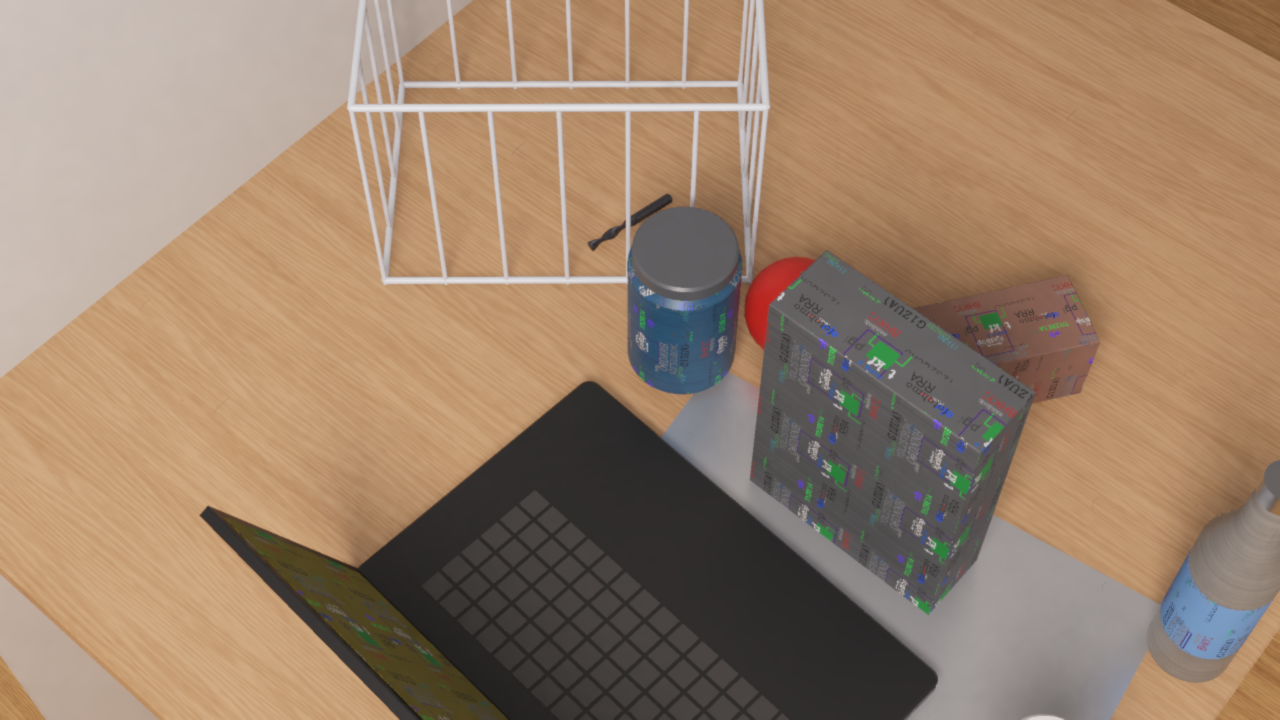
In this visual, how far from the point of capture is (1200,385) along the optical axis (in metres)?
1.39

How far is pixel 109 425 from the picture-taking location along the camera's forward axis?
1.36 meters

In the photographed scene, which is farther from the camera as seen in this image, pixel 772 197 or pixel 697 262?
pixel 772 197

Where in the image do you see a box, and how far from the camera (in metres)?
[883,429], 1.148 metres

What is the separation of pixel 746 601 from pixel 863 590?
0.09m

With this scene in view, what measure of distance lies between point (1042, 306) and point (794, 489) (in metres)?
0.24

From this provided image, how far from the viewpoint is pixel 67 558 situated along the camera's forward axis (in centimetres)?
130.0

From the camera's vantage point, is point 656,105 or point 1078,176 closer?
point 656,105

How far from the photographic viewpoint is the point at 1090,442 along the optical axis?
135.9cm

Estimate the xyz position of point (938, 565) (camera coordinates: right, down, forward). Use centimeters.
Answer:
(20.3, 14.0, 121.6)

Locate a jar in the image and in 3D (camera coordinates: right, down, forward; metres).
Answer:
(683, 299), at (0.031, -0.043, 1.272)

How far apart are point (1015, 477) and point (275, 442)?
56.0cm

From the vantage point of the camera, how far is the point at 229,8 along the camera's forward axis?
1.36 m

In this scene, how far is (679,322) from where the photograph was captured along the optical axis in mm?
1291

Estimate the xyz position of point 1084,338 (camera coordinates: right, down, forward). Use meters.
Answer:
(0.330, -0.016, 1.325)

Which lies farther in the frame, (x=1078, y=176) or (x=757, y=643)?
(x=1078, y=176)

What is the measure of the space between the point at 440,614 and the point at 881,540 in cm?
31.5

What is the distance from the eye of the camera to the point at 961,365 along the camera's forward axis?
1.12 metres

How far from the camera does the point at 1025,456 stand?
1352 millimetres
